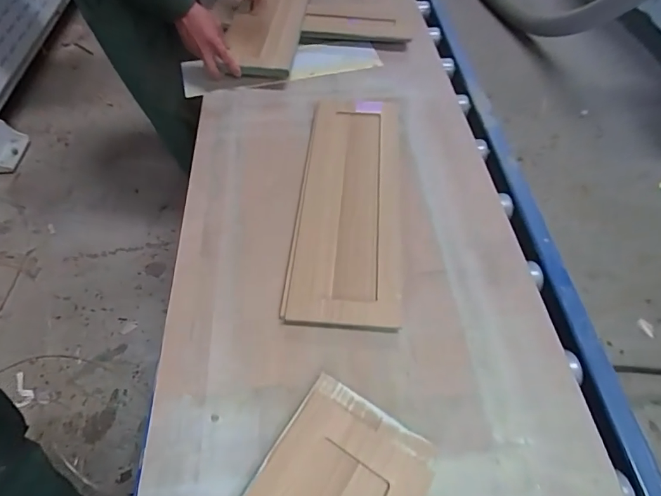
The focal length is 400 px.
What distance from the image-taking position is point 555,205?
1636 mm

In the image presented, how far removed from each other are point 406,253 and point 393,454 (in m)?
0.318

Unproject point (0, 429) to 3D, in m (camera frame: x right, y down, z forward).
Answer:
(-0.486, 0.268, 0.585)

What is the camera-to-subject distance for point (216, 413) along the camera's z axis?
547mm

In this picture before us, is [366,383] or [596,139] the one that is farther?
[596,139]

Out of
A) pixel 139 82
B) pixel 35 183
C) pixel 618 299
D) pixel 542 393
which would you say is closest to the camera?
pixel 542 393

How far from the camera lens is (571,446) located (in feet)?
1.729

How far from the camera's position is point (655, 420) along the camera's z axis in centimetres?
113.2

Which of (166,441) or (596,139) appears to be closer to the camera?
(166,441)

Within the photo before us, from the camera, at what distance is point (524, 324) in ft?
2.063

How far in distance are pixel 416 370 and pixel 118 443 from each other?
36.05 inches

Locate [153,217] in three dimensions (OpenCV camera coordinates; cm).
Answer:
(-69.2, -12.0, 154.9)

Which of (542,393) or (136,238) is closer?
(542,393)

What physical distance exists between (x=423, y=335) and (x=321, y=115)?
21.40 inches

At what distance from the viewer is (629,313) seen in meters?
1.314

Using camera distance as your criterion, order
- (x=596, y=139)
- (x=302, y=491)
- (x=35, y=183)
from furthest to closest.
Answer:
(x=596, y=139) > (x=35, y=183) > (x=302, y=491)

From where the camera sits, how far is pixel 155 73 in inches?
44.39

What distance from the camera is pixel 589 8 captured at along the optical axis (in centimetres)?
185.2

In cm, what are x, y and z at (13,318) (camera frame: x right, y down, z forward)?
(-104.2, 23.0, 130.2)

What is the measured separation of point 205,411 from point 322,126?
0.619 metres

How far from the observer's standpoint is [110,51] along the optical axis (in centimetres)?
113.5

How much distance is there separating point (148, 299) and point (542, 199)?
5.132 feet

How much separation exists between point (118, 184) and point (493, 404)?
164.6 cm
